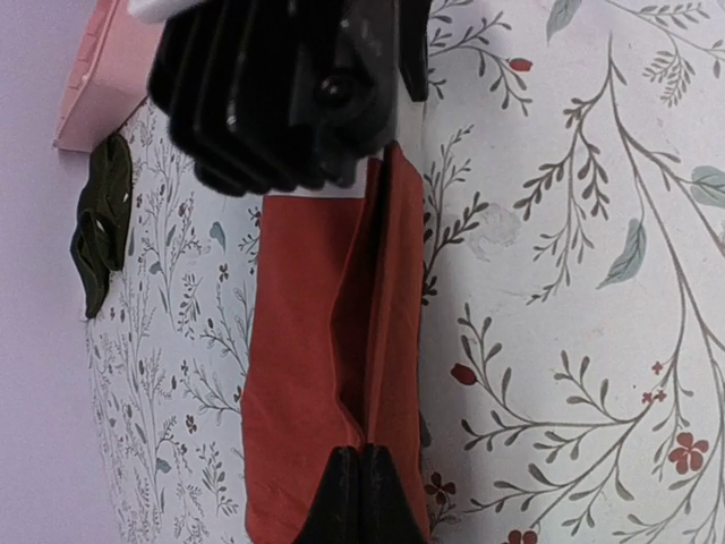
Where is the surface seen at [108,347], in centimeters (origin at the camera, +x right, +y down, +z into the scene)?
(-31.0, 10.0, 40.1)

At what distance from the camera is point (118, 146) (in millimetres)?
421

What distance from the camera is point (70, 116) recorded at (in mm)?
366

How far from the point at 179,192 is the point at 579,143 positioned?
0.969ft

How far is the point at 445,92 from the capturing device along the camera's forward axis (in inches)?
6.36

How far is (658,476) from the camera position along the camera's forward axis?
3.80 inches

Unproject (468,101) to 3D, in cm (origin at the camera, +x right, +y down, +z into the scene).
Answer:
(4.8, -7.2, 15.5)

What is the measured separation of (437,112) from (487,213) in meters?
0.053

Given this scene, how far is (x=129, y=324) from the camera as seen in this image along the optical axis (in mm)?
353

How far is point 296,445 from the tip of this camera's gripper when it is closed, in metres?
0.112

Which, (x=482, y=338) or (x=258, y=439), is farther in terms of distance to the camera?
(x=258, y=439)

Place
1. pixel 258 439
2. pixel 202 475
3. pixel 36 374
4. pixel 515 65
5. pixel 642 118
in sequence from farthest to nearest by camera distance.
1. pixel 36 374
2. pixel 202 475
3. pixel 258 439
4. pixel 515 65
5. pixel 642 118

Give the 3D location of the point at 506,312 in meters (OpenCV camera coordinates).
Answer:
(0.056, 0.018, 0.140)

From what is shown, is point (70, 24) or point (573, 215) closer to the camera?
point (573, 215)

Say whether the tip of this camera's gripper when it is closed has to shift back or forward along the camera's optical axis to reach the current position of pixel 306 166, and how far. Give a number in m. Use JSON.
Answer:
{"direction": "back", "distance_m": 0.041}

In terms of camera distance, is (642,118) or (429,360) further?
(429,360)

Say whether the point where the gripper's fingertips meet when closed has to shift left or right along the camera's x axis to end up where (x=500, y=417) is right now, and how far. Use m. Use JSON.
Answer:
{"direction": "right", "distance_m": 0.055}

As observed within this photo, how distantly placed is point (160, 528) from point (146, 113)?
1.545 feet

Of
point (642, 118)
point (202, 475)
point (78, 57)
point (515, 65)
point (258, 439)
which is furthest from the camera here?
point (78, 57)

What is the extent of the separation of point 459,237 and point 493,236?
15mm

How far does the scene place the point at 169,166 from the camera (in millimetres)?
320

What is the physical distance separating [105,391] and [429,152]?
48.3cm

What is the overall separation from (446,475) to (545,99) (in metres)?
0.162

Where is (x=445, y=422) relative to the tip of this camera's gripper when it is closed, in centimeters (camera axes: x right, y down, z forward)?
(3.6, 1.3, 5.7)

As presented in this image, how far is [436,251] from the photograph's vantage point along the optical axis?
16.0 centimetres

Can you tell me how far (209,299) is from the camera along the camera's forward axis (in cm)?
25.9

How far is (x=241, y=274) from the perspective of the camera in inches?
9.34
